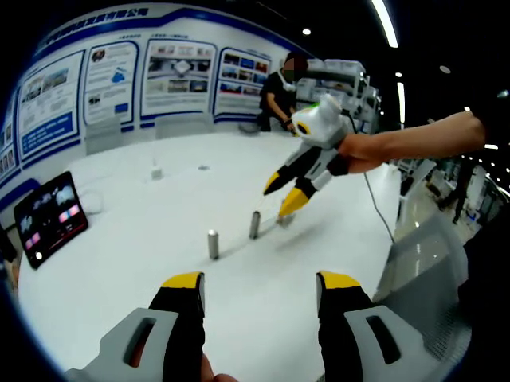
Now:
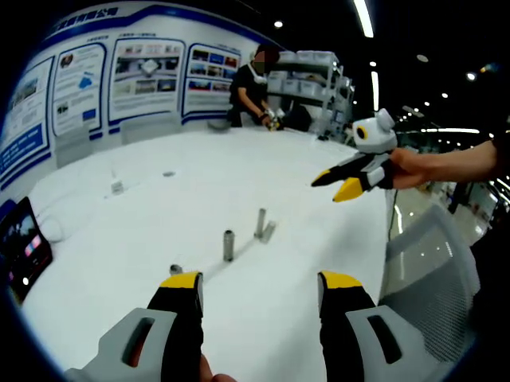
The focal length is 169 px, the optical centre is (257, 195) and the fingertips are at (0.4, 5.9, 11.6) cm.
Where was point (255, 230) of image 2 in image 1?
[277, 218]
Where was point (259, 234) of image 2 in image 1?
[280, 221]
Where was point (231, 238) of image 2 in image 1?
[258, 218]
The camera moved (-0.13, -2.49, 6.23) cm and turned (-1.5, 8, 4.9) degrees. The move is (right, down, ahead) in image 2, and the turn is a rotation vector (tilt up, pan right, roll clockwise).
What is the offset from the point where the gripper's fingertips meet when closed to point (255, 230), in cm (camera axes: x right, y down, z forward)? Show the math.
Match in image 1: (277, 218)
Lens distortion: small
With the camera's turn undone = (277, 218) rotated by (1.5, -8, -4.9) degrees = (255, 213)
Shift in y = 213 - 230 = -17 px
Pixels from centre = 213 - 195 = 18 px
Depth = (focal length * move down - pixels from centre * move ahead) / shift = (169 * (-2.49) - 18 * 6.23) / (-17) = (-420.81 - 112.14) / (-17) = -532.95 / (-17) = 31.4 cm
Right of the camera = (x - centre x) * depth / focal length = (255 - 257) * 31.4 / 169 = -0.4 cm
Down from the camera = (y - centre y) * depth / focal length = (230 - 195) * 31.4 / 169 = 6.5 cm
Offset = (right, down, depth) - fingertips = (-0.4, 6.5, 31.4) - (0.4, 5.9, 11.6) = (-0.8, 0.6, 19.8) cm
If I closed now, would that point be between the fingertips? no
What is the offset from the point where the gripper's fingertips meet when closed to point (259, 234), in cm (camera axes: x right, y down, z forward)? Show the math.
Match in image 1: (280, 221)
Lens distortion: small
With the camera's turn undone = (280, 221) rotated by (1.5, -8, -4.9) degrees = (258, 215)
Shift in y = 215 - 234 = -19 px
Pixels from centre = 215 - 195 = 20 px
Depth = (focal length * move down - pixels from centre * move ahead) / shift = (169 * (-2.49) - 20 * 6.23) / (-19) = (-420.81 - 124.6) / (-19) = -545.41 / (-19) = 28.7 cm
Right of the camera: about 0.3 cm
Down from the camera: about 6.8 cm
Offset = (right, down, depth) - fingertips = (0.3, 6.8, 28.7) - (0.4, 5.9, 11.6) = (-0.1, 0.9, 17.1) cm
If I closed now, would that point be between the fingertips? no
